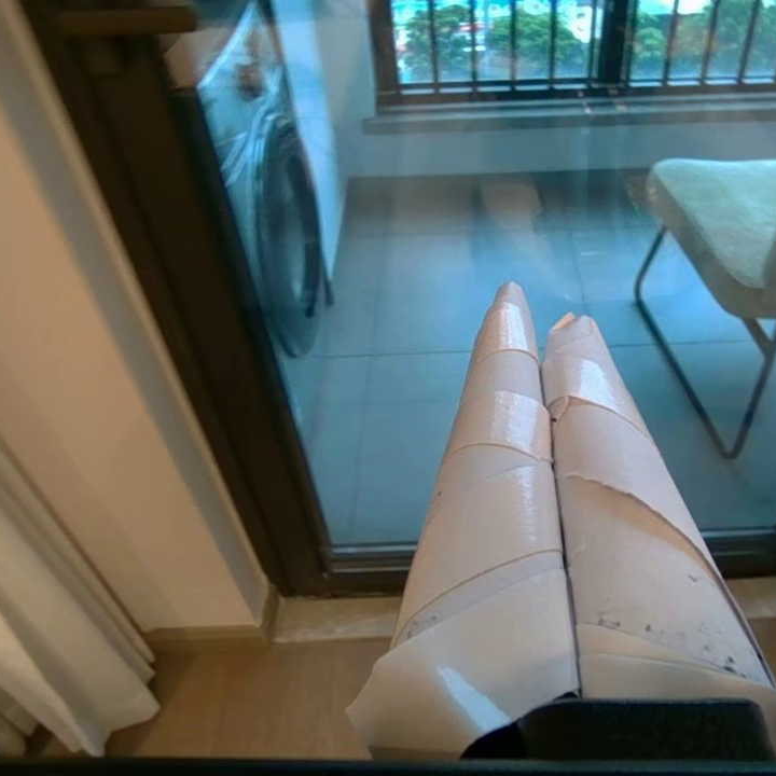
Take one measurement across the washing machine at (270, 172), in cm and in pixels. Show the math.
Real span ≈ 9.9 cm
Edge pixels: (224, 184), (308, 164)
Span in pixels = sqrt((308 - 224)^2 + (184 - 164)^2) = 86 px
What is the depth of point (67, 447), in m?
0.903
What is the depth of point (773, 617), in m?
1.242
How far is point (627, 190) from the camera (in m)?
0.820
